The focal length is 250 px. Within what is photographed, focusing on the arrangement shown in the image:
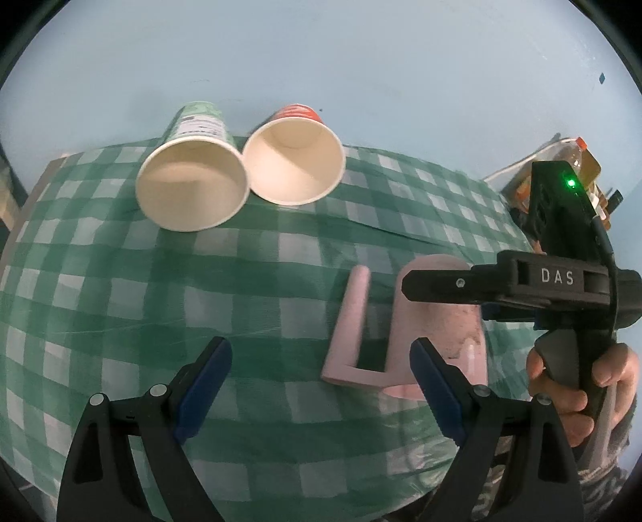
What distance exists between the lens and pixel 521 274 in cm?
8.4

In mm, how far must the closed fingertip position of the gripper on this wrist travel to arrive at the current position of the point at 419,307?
69

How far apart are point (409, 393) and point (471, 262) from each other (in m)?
0.201

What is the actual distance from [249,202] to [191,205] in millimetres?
57

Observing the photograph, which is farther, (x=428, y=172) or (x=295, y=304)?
(x=428, y=172)

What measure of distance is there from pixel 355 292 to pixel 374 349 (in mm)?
47

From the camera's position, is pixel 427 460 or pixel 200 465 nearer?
pixel 200 465

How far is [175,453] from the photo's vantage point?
43 mm

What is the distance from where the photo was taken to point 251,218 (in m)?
0.210

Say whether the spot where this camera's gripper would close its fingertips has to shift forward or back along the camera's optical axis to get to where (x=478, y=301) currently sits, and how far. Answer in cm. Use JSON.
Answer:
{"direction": "back", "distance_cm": 2.6}

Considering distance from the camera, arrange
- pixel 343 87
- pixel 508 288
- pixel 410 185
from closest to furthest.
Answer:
pixel 508 288 → pixel 343 87 → pixel 410 185

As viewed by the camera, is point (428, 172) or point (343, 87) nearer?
point (343, 87)

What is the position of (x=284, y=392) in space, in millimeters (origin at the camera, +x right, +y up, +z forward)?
(-23, -81, 149)

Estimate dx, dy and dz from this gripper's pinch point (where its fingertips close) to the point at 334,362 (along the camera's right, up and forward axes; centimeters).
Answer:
(1.0, -2.6, 2.5)

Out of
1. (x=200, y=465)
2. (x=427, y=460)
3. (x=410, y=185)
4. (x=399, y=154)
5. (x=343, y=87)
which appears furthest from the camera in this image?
(x=399, y=154)

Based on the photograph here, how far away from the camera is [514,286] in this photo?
0.083 metres

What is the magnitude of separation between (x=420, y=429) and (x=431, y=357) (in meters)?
0.121

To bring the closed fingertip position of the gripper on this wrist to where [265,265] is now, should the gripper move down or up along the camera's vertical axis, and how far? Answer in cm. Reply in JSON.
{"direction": "up", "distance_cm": 3.9}

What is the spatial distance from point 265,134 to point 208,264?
124mm

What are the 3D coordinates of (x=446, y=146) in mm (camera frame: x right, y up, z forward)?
(217, 212, 340)

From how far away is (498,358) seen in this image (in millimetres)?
215

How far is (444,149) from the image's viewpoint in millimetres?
347

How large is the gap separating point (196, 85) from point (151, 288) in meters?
0.230

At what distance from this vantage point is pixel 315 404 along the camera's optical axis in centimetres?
15.0

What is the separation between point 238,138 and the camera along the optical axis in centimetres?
27.0

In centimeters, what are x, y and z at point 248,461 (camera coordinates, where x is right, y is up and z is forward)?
(-4.5, -12.2, 11.7)

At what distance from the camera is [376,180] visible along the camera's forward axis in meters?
0.297
